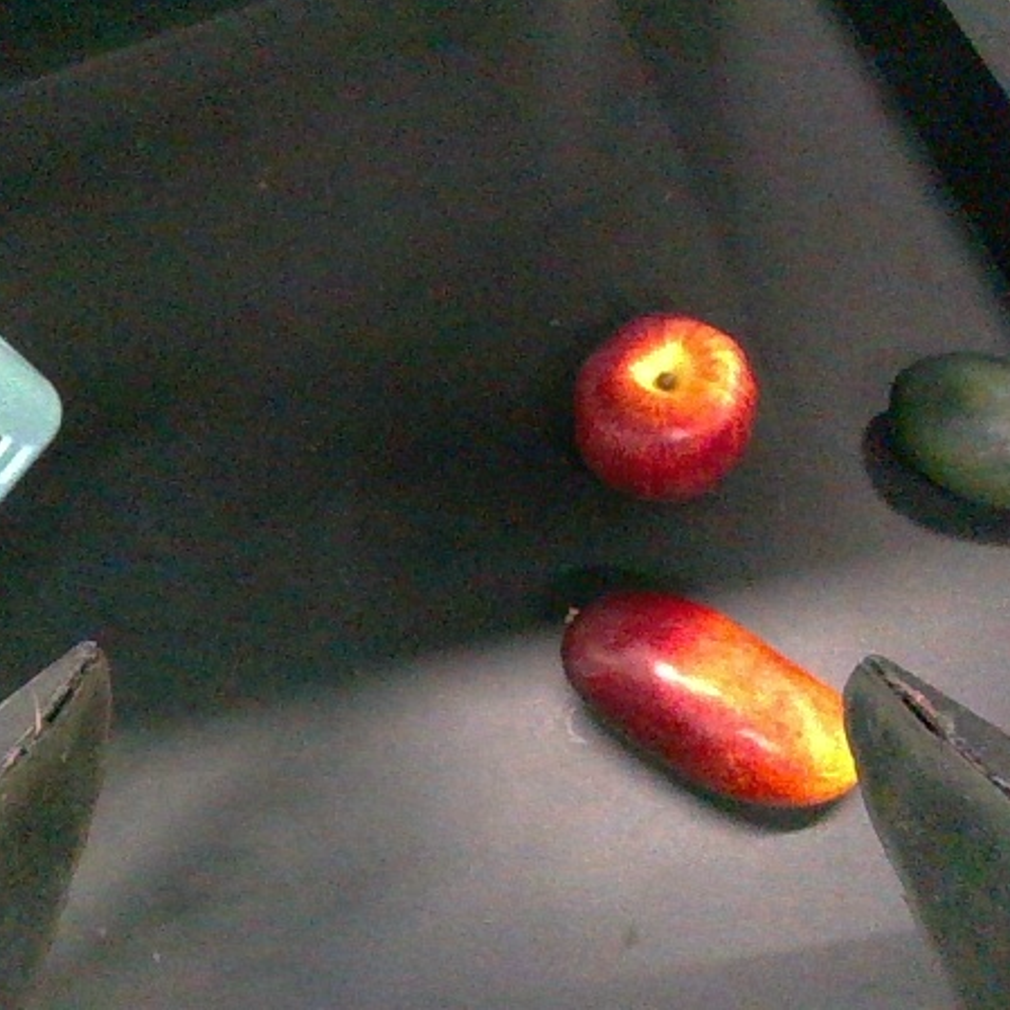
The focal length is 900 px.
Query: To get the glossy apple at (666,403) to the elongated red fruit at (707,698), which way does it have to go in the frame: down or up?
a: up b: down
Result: b
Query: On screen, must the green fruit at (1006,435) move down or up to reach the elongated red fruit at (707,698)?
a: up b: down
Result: b
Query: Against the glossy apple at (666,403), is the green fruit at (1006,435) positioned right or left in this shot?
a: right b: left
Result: a
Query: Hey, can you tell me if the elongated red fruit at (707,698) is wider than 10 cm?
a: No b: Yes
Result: a
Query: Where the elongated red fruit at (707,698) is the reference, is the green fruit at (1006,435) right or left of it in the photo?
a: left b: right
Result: b
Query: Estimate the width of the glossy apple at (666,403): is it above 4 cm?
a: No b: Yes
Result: b
